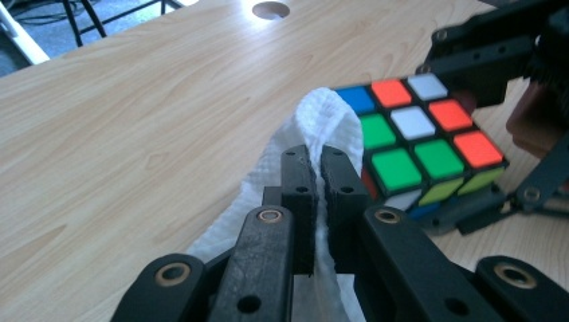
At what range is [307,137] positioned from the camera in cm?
10.2

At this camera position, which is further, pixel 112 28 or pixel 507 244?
pixel 112 28

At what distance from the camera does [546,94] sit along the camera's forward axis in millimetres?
160

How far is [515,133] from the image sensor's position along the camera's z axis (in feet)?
0.579

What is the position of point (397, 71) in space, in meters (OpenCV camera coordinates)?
(0.124, -0.096, 0.314)

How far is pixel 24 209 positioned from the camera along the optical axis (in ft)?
0.658

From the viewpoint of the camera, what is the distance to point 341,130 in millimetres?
102

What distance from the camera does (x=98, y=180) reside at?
0.217 metres

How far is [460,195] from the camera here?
0.121 meters

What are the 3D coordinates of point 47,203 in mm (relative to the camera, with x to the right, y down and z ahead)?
(-167, 30, 205)

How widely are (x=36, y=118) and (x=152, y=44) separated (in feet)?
0.448

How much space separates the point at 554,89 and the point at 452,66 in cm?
4.5

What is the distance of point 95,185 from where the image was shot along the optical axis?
0.704 feet

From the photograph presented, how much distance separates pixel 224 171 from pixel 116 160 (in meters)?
0.087

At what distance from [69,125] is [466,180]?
0.292 metres

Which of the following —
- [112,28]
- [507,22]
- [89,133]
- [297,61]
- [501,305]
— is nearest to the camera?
[501,305]

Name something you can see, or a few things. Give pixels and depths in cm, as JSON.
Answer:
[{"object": "scrambled puzzle cube", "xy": [420, 141], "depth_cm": 11.4}, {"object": "white wet wipe", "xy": [322, 121], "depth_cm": 10.6}]

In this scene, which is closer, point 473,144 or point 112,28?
point 473,144
